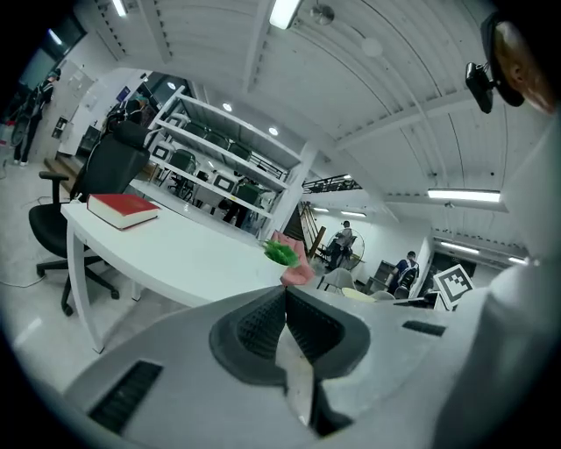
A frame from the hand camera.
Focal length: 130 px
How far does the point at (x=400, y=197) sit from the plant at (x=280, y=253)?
3542 mm

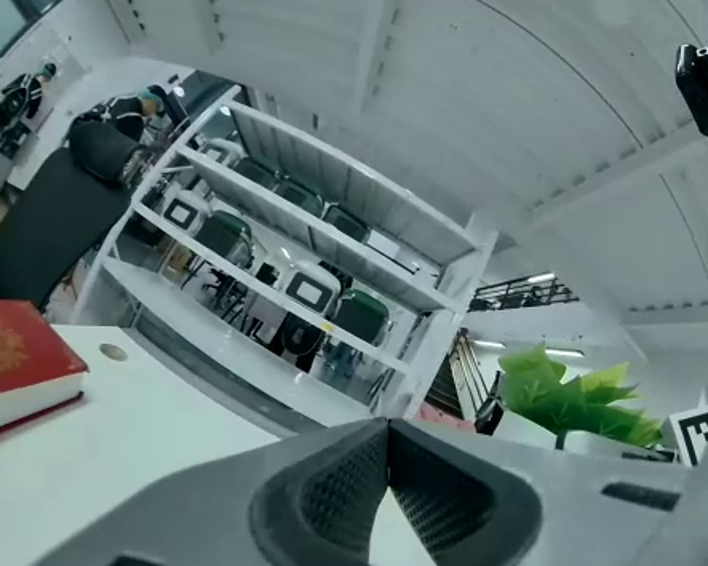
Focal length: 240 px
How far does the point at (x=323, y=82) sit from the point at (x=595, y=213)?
2663 mm

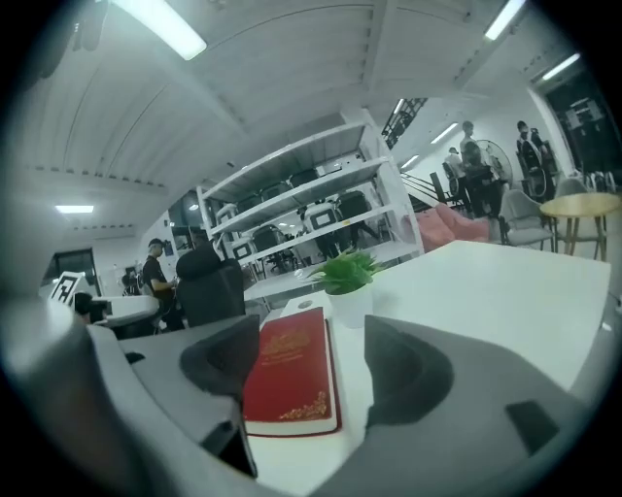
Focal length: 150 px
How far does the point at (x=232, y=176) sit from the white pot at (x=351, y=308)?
1567 mm

